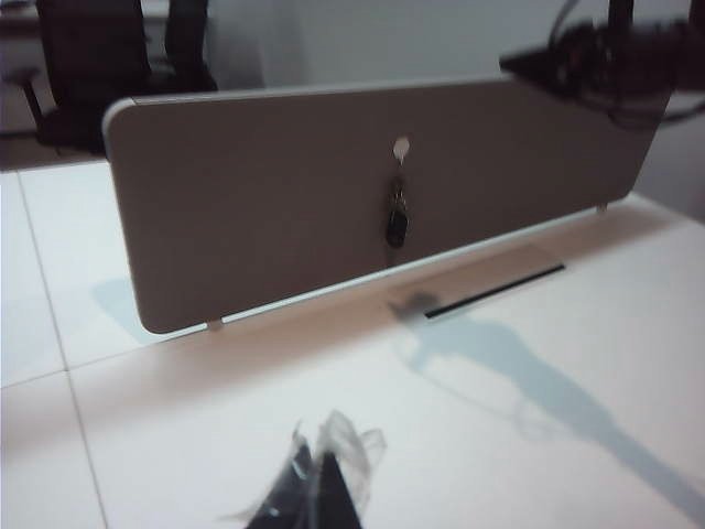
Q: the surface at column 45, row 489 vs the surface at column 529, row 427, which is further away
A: That's the surface at column 529, row 427.
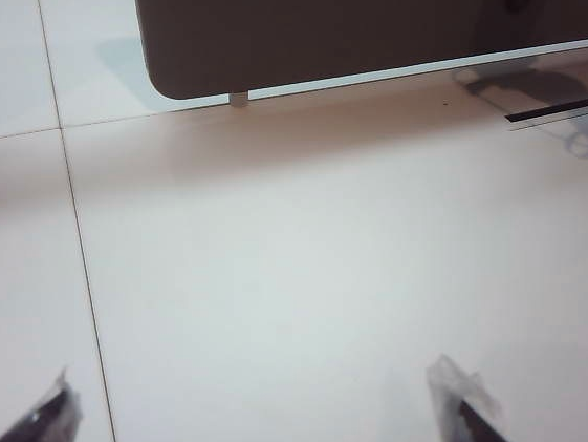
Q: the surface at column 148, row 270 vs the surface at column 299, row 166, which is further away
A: That's the surface at column 299, row 166.
